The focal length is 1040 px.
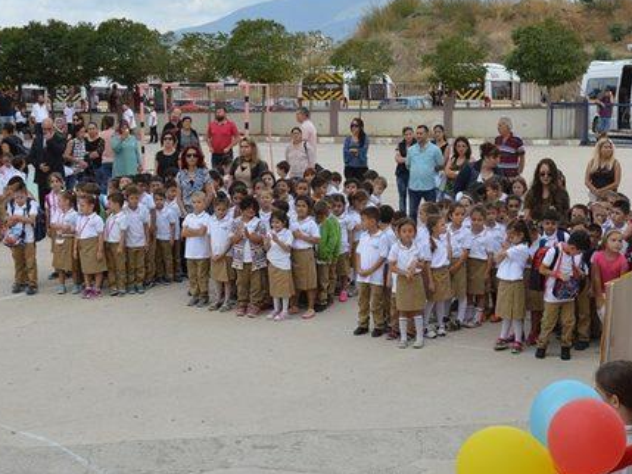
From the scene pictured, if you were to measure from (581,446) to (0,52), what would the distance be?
1791 inches

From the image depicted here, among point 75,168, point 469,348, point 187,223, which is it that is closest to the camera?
point 469,348

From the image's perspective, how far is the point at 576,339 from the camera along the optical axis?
9.94 meters

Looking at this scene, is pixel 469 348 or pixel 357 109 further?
pixel 357 109

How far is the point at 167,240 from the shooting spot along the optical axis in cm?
1288

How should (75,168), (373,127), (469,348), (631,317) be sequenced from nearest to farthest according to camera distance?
(631,317) < (469,348) < (75,168) < (373,127)

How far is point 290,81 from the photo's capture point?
4578 centimetres

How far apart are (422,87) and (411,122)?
473 inches

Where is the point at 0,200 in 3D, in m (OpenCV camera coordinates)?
(-4.77, -0.55, 15.95)

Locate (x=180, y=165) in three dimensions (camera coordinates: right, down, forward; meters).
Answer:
(-1.85, -0.97, 14.25)

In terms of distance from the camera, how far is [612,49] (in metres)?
60.6

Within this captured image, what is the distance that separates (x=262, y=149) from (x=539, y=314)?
21749 millimetres

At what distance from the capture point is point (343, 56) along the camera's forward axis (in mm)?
48991

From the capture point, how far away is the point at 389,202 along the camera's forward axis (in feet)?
63.2

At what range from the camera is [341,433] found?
7.72 metres

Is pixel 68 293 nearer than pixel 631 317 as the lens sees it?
No

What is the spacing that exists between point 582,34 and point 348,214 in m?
54.6

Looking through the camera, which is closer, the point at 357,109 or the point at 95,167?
the point at 95,167

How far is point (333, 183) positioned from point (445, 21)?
5396 cm

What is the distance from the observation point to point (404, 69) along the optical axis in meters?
60.5

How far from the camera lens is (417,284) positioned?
1004 cm

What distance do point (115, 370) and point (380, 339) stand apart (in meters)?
2.62

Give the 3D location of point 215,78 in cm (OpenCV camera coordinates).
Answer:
(-448, -710, 4675)
